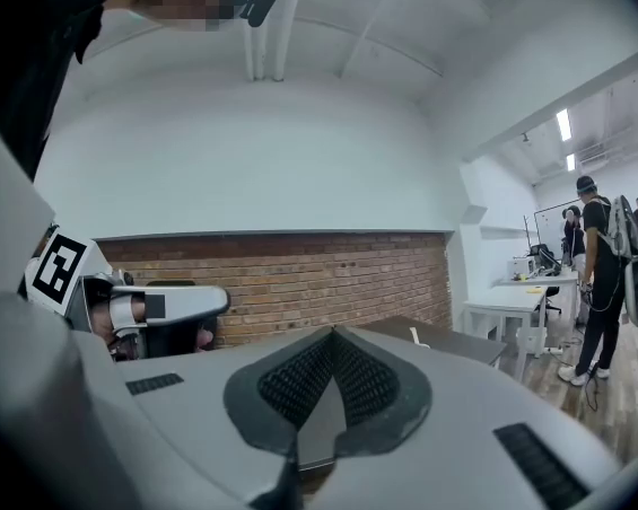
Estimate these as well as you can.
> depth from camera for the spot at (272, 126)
about 0.992 m
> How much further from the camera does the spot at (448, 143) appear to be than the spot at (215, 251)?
about 0.282 m
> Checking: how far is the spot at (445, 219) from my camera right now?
about 1.289 m
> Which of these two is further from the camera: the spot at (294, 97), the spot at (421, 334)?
the spot at (294, 97)
